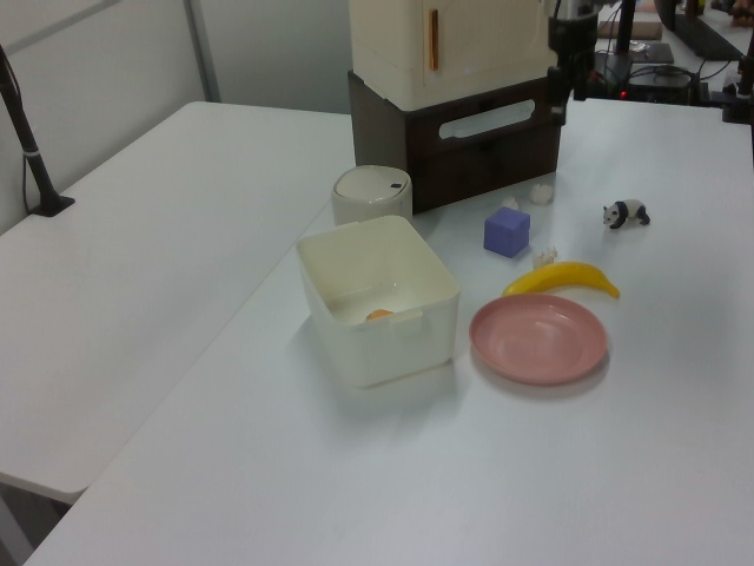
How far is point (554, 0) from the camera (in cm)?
106.9
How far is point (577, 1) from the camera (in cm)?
105.3
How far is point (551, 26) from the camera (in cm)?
110.7
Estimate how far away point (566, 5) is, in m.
1.061
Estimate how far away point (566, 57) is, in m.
1.116
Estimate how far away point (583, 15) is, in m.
1.067
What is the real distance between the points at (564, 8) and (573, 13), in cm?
1.4
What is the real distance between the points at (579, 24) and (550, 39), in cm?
4.9
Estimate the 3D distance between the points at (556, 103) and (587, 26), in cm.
11.9
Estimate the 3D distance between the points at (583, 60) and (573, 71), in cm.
3.2
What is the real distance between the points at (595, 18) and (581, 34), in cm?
3.8
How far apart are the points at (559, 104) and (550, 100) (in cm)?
1.5
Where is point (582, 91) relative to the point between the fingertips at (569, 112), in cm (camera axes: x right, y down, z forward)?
2.5, -3.9, 1.2
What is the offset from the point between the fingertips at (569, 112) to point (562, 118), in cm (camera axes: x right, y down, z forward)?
-2.3, 1.9, -4.2
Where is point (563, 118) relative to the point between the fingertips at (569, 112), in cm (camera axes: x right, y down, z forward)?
-2.1, 2.0, -4.3
